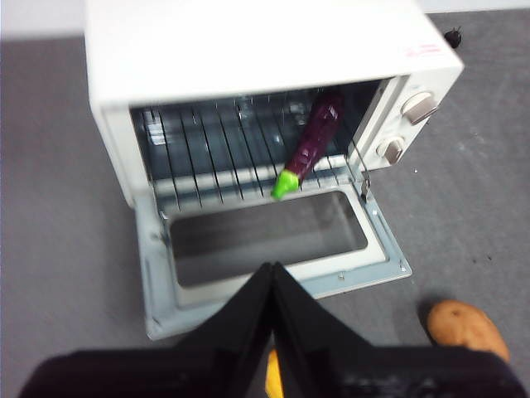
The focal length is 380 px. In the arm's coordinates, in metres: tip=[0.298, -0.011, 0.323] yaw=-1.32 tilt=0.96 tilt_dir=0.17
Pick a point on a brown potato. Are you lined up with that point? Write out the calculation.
Brown potato: pixel (455, 322)
Spot straight below the gripper: below the image
Offset right in the image ≈ 0.230 m
Offset up in the image ≈ 0.074 m
Image right, in the arm's axes = (cos(yaw), sin(yaw)) = (cos(-1.32), sin(-1.32)) = (0.248, -0.969)
Image up, in the arm's axes = (-sin(yaw), cos(yaw)) = (0.969, 0.248)
Move = offset right × image right + offset up × image up = 0.230 × (0.248, -0.969) + 0.074 × (0.969, 0.248) = (0.129, -0.205) m
Target = tip + move = (0.298, -0.011) + (0.129, -0.205) = (0.427, -0.216) m
Length of the move = √(0.129² + (-0.205)²) = 0.242 m
Lined up (within 0.02 m)? 0.242 ≥ 0.02, so no
